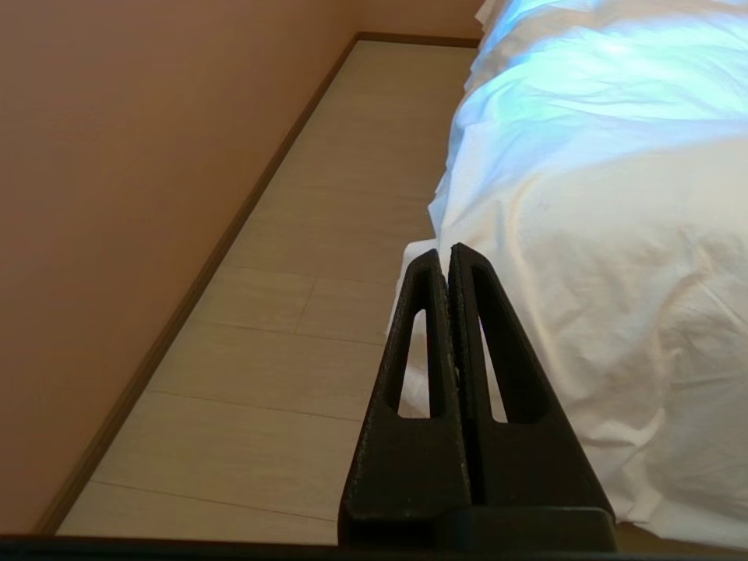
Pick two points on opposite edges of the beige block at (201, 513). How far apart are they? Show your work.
True span ≈ 39.5 cm
Edges: (72, 508), (303, 517)
Span in the image = √((303 - 72)² + (517 - 508)²) = 231 px
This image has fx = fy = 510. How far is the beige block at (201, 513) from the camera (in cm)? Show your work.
Depth = focal length × true span / span in the image = 510 × 39.5 / 231 = 87.2 cm
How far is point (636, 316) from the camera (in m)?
0.53
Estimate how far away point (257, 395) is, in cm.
101.0
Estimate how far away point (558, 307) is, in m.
0.54
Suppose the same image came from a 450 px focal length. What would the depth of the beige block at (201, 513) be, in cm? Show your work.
Depth = focal length × true span / span in the image = 450 × 39.5 / 231 = 76.9 cm
